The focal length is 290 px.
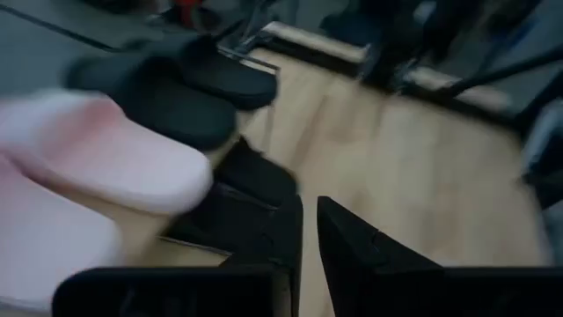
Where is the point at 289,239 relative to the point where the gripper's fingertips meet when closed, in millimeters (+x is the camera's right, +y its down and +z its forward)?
(-9, 0, -40)

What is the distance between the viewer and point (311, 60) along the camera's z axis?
811 mm

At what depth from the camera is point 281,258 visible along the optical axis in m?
0.06

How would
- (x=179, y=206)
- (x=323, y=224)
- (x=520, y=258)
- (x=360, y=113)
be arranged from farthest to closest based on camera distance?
(x=360, y=113)
(x=520, y=258)
(x=179, y=206)
(x=323, y=224)

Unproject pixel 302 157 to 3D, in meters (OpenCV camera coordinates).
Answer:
(0.037, -0.009, 0.568)

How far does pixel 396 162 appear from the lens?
1.912 ft

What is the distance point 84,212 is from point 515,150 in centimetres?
81.6

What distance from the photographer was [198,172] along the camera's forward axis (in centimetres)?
29.4

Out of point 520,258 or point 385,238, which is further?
point 520,258

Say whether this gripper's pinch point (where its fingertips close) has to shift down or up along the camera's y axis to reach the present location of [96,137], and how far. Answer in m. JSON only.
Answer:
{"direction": "up", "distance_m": 0.044}

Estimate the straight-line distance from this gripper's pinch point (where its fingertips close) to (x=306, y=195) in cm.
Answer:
40.2

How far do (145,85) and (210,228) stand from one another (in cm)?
21.8

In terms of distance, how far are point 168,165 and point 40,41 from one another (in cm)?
254.3

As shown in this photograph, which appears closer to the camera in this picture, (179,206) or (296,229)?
(296,229)

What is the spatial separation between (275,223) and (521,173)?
2.379 feet

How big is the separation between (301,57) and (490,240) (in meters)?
0.63

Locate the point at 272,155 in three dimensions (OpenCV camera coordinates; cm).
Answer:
(-2.2, -1.2, 56.2)

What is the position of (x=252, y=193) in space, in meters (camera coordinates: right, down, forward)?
(-0.051, 0.053, 0.475)

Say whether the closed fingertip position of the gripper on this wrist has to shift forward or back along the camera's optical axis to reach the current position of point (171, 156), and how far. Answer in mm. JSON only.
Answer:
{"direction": "forward", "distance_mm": 201}

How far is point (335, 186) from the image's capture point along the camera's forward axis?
526mm

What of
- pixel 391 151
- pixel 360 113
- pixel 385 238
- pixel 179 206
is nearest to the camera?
pixel 385 238

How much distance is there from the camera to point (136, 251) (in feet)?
0.83

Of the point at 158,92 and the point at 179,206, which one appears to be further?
the point at 158,92

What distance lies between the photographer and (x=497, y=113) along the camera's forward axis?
0.72m

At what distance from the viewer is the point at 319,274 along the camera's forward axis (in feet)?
1.37

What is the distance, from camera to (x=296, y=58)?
81.6 centimetres

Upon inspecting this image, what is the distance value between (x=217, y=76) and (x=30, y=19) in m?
2.86
